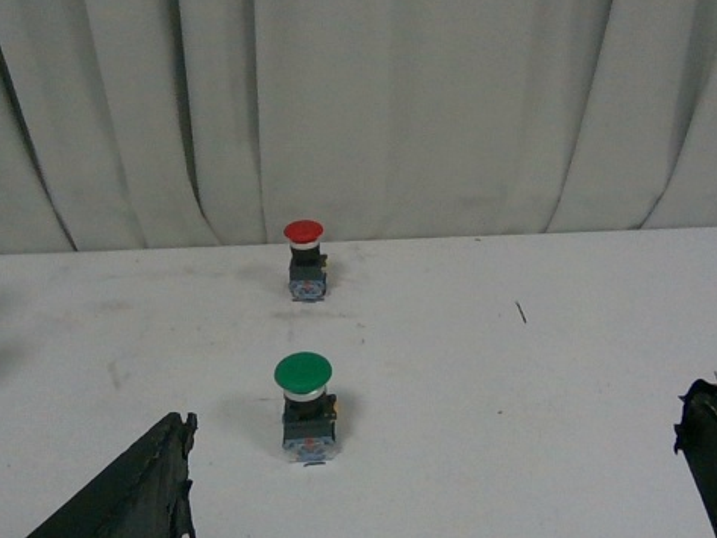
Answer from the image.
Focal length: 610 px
Looking at this photo, what's the depth of the surface at [688, 138] (millimetres)? Digits only.

635

I want to know how far the surface at [372, 167] is from the camera. In millimetres, please. Digits only.

657

Work out how far the surface at [714, 314] is from the camera's viewpoint. In millimetres, please. Digits only.

573

the depth at the surface at [507, 476] (millimetres)? Digits only.

412

Distance of the surface at [594, 258] from the lens (millimetres)? Digits only.

670

How far from the camera would you say the surface at [541, 52] is (millimetres)? Digits only.

591

